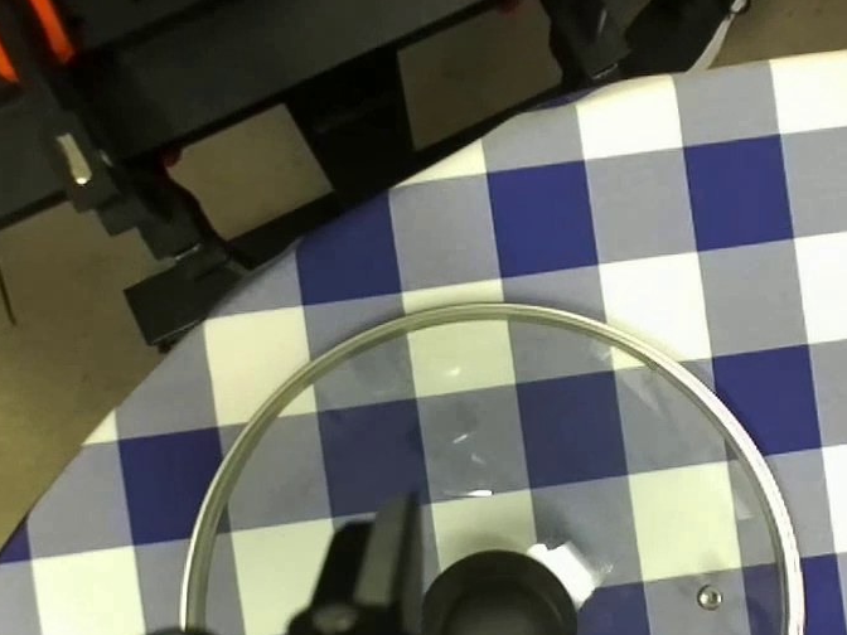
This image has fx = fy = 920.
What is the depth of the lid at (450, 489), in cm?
37.2
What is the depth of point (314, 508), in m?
0.381
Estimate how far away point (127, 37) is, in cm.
36.0
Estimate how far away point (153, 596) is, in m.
0.384
